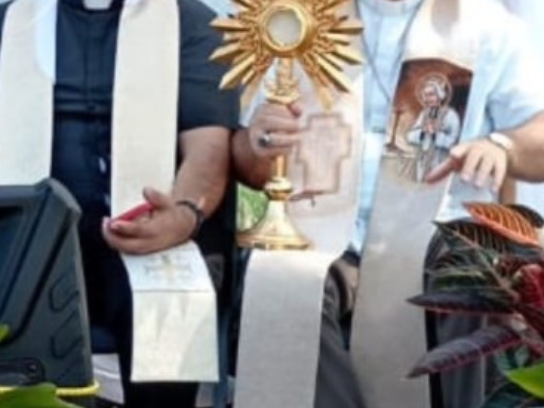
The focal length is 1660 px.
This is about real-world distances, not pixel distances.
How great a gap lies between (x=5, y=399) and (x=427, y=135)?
6.04ft

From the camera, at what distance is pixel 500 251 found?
3204 millimetres

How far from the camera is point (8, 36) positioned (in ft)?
13.6

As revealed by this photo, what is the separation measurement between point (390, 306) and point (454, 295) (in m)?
0.50

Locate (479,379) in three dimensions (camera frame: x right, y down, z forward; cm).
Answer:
(45, 38, 364)

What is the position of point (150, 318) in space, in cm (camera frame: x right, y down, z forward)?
(-26, 25, 357)

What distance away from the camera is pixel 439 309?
3.22m

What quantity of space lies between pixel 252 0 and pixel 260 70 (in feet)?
0.56

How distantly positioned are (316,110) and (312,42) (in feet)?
0.58

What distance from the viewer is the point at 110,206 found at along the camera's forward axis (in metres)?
3.94

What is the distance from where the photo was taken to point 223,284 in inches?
154

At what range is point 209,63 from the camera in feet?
13.4

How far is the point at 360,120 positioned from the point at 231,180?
35cm

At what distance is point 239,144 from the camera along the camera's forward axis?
13.1 ft

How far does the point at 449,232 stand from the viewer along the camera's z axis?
3.25 m

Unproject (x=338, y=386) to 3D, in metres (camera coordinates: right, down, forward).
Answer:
(0.15, 0.40, 3.66)

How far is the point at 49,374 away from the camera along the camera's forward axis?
115 inches

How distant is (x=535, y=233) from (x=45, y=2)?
1563 millimetres
